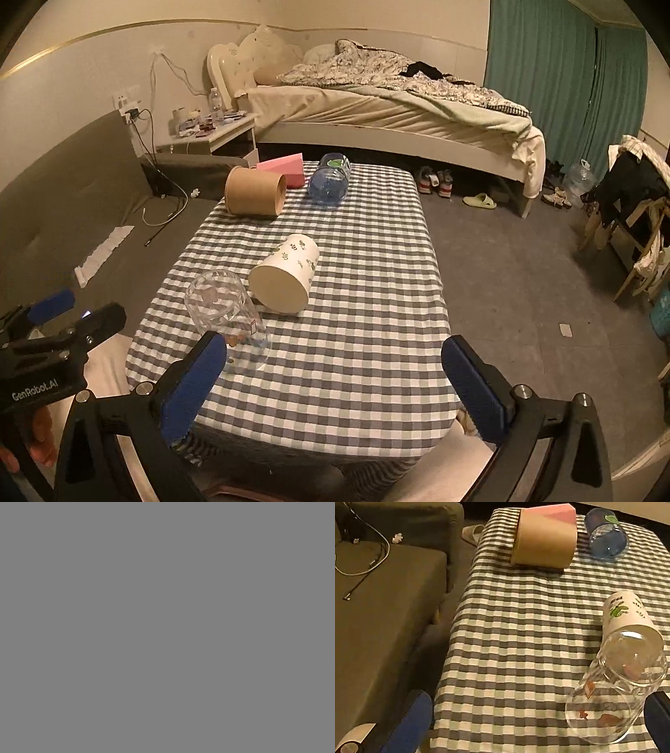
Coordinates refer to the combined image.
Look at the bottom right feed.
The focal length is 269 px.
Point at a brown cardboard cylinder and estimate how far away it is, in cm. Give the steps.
Pixel: (545, 539)
Edge pixels: (541, 567), (548, 517)
Apparent span = sqrt((548 - 541)**2 + (567 - 517)**2) = 50 px
Real span ~ 7.5 cm
Distance from the camera = focal length * real span / apparent span = 269 * 7.5 / 50 = 40.4 cm
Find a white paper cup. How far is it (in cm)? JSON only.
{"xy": [627, 620], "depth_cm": 26.7}
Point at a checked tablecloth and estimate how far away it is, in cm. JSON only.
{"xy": [529, 633], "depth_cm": 32.0}
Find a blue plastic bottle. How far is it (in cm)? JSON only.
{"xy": [606, 534], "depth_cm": 43.4}
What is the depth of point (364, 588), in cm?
61.9
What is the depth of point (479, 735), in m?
0.223
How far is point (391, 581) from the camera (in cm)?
65.8
